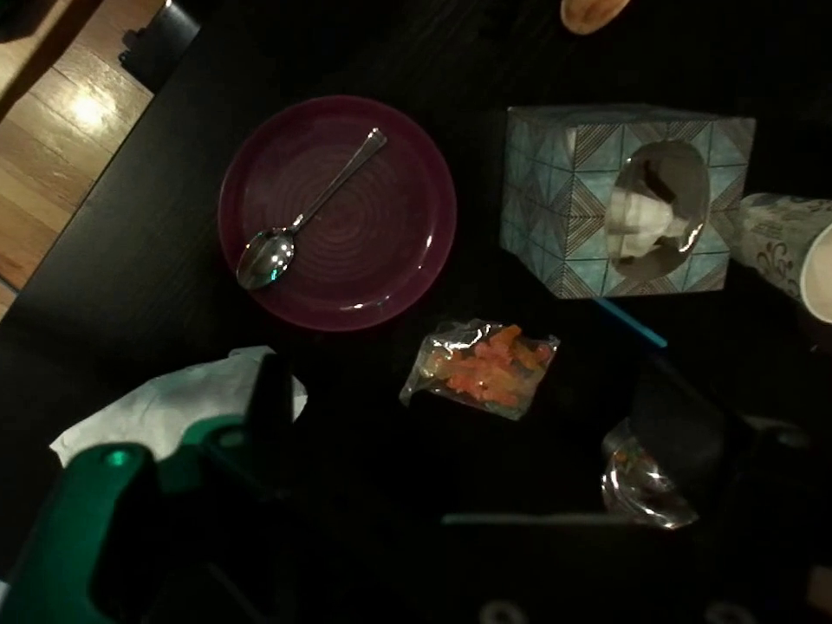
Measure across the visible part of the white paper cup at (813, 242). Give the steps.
Physical span ≈ 8.3 cm
Endpoints: (808, 310), (817, 199)
Span in the image = √((817 − 808)² + (310 − 199)²) = 111 px
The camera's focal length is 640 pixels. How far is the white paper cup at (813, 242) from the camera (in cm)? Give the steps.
Distance from the camera = focal length × physical span ÷ span in the image = 640 × 8.3 ÷ 111 = 47.9 cm
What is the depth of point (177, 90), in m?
0.47
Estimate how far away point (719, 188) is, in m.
0.40
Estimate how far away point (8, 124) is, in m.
1.15
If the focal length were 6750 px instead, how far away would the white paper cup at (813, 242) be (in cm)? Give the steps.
Distance from the camera = focal length × physical span ÷ span in the image = 6750 × 8.3 ÷ 111 = 504.7 cm
